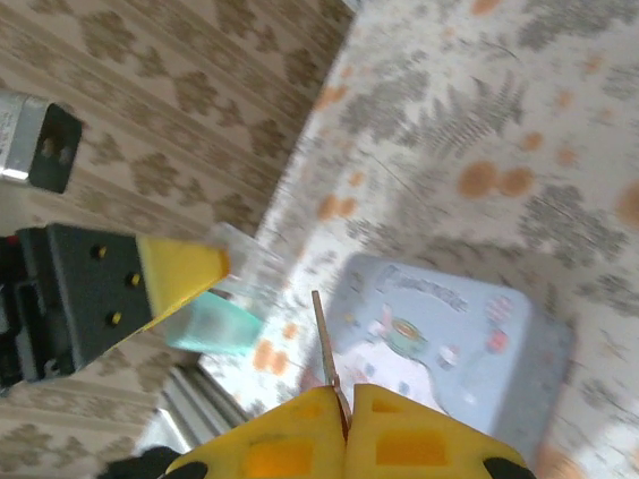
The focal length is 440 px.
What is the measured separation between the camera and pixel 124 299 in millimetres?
182

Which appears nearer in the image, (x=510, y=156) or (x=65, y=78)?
(x=510, y=156)

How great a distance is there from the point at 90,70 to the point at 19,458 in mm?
540

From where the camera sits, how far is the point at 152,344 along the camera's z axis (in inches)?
27.68

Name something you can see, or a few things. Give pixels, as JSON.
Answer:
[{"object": "key", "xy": [322, 338]}]

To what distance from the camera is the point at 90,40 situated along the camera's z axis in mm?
602

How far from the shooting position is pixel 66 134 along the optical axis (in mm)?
230

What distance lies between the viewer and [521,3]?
1.483 feet

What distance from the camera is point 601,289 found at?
290mm

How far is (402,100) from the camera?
1.783ft

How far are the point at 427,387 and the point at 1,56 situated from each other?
0.622m

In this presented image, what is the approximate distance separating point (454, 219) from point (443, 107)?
0.146m

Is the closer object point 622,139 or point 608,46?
point 622,139

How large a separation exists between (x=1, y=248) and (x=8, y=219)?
1.27 inches

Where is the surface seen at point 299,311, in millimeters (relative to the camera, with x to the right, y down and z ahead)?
(-23, 87, 533)

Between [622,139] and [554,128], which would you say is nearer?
[622,139]

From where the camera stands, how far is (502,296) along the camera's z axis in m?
0.261

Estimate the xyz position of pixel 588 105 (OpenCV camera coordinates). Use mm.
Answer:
(220, -109, 349)
